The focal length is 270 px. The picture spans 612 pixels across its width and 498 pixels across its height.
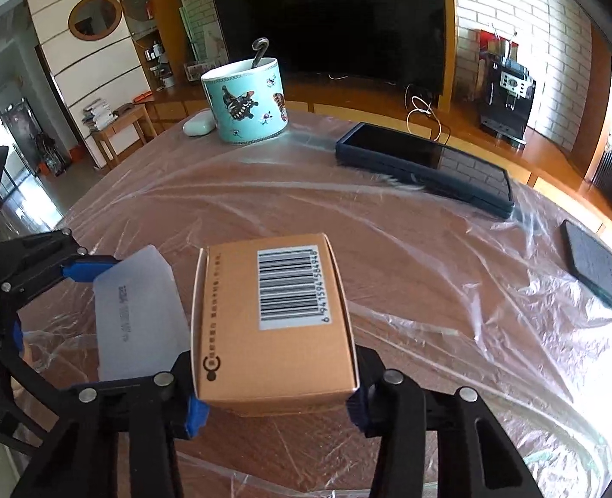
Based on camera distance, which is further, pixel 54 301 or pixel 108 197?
pixel 108 197

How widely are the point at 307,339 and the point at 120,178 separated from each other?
321 mm

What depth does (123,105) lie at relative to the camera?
1825mm

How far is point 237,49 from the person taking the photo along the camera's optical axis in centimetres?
122.3

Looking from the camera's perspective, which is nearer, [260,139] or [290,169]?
[290,169]

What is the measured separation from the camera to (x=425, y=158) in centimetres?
19.6

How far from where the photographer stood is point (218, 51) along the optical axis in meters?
1.601

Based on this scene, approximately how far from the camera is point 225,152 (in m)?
0.255

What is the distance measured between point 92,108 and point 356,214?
8.153ft

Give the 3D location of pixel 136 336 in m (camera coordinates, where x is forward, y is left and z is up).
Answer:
(0.108, 0.084, -0.043)

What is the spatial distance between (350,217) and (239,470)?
0.163 metres

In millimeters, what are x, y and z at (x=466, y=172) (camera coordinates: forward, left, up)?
(183, -132, 63)

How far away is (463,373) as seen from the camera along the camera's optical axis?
0.106 metres

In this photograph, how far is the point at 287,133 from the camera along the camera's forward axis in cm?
26.4

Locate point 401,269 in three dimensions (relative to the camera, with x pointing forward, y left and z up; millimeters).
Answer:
(148, -56, -11)

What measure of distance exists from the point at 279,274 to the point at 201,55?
2469mm

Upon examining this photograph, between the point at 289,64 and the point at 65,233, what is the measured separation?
150.7 cm

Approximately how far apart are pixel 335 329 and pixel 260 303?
0.024 metres

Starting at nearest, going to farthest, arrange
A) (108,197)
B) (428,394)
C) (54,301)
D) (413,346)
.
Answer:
(428,394) < (413,346) < (54,301) < (108,197)

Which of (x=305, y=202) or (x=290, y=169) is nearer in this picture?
(x=305, y=202)

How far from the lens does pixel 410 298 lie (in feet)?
0.448

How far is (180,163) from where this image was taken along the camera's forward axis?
0.256m

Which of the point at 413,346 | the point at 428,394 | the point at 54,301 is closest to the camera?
the point at 428,394
